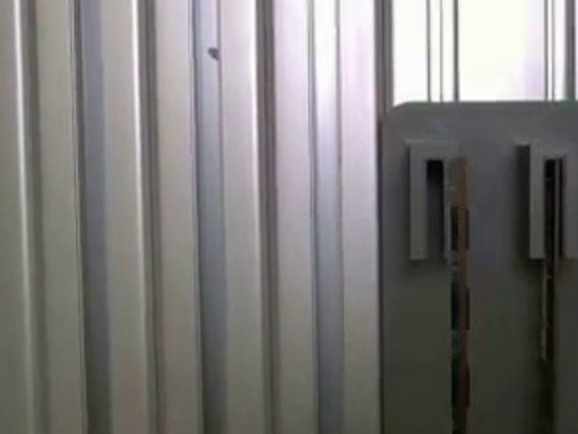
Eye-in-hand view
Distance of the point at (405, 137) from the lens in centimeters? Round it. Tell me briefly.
26 centimetres.
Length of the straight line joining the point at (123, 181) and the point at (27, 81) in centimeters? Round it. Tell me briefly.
Estimated: 5 centimetres.
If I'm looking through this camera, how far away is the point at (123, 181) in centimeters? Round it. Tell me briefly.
Looks like 28 centimetres.
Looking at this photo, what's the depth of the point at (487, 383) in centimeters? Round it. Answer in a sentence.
Its depth is about 26 centimetres.
